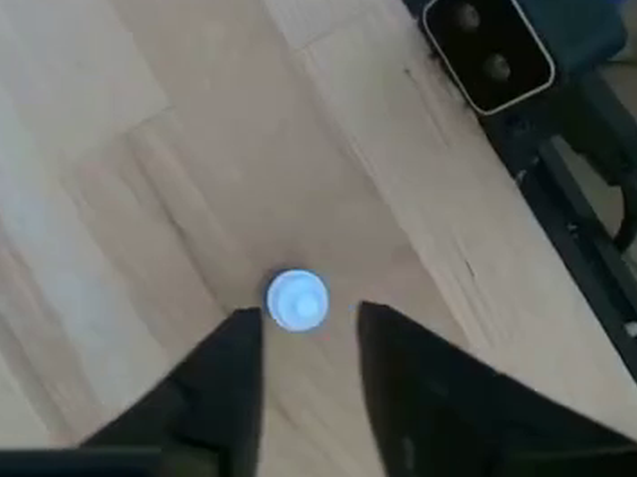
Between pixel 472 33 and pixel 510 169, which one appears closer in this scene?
pixel 472 33

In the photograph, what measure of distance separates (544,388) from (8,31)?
227 millimetres

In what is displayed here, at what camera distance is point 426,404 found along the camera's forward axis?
7.7 centimetres

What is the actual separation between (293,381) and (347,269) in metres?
0.043

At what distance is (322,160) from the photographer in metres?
0.206

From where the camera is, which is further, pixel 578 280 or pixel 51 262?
pixel 578 280

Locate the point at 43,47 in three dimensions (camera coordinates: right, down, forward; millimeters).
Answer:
(-95, -66, 190)

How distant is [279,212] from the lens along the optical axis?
0.203 meters

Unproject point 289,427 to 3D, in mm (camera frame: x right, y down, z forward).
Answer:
(-10, 65, 202)

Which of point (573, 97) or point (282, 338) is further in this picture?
point (282, 338)

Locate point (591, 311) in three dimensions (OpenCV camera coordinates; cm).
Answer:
(9.7, 2.6, 22.2)

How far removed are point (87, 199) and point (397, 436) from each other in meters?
0.144

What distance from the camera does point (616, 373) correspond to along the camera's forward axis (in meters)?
0.223

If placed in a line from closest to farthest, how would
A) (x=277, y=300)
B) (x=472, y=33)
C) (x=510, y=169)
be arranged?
(x=277, y=300) < (x=472, y=33) < (x=510, y=169)

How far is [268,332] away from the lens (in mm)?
202

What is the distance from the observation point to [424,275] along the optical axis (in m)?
0.212

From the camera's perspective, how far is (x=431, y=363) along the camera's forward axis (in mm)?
82

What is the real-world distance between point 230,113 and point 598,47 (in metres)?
0.113

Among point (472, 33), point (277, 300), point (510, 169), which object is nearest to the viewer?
point (277, 300)

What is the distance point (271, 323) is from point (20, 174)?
0.329 feet

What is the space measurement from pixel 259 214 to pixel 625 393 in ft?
0.482

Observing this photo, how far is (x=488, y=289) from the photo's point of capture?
0.216m

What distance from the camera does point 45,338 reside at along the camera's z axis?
18.8cm
